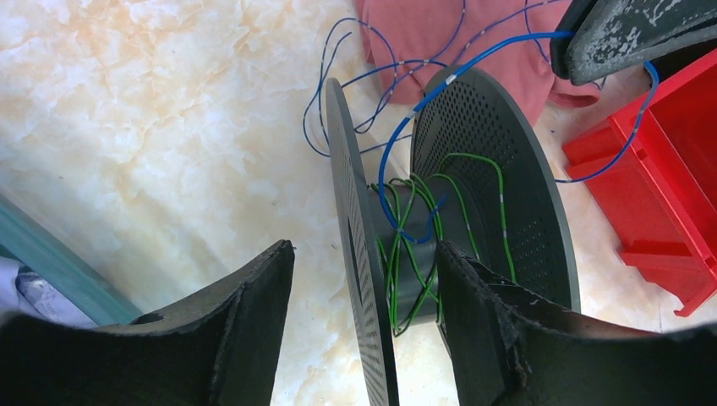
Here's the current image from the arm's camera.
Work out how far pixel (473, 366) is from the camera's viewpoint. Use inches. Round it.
about 4 in
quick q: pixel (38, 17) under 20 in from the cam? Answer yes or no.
yes
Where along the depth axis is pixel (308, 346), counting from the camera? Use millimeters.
about 299 mm
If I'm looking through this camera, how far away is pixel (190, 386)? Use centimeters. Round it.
about 6 cm
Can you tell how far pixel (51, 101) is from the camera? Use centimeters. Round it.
about 30 cm
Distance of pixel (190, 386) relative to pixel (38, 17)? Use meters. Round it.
about 0.39 m
